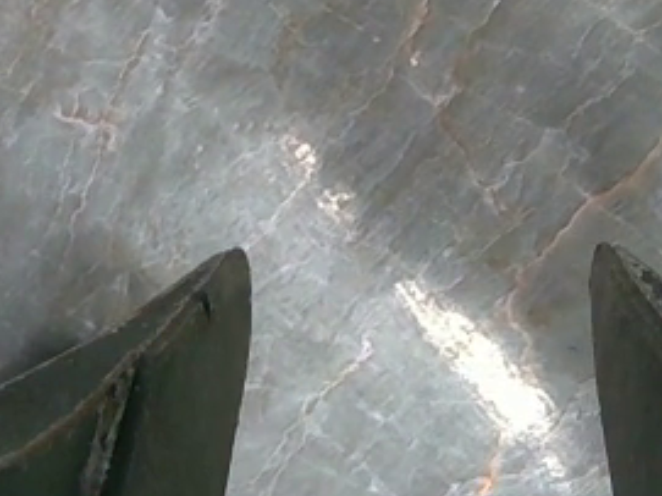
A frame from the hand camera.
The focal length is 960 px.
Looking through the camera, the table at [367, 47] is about 12.5 inches away.
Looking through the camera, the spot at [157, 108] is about 12.9 inches away.
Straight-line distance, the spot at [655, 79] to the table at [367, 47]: 3.9 inches.
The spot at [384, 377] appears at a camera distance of 13.6 inches.
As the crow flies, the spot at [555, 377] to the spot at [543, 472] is 1.4 inches.
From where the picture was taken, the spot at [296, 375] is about 13.7 inches away.
